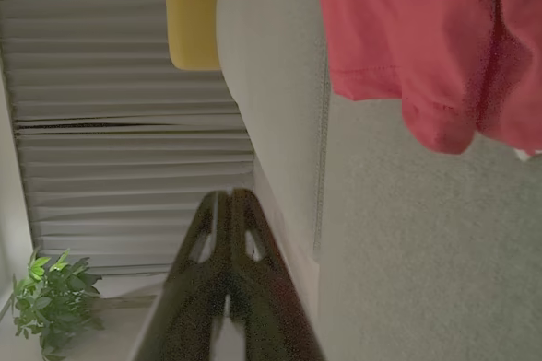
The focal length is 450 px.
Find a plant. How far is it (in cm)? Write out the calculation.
Pixel: (54, 294)
Edge pixels: (16, 334), (92, 274)
Span in the image = √((92 − 16)² + (334 − 274)²) = 97 px
Real span ≈ 73.0 cm
Depth = focal length × real span ÷ span in the image = 450 × 73.0 ÷ 97 = 338.7 cm
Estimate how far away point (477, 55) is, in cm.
14.2
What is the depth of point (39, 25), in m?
3.48
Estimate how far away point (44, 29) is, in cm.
349.4
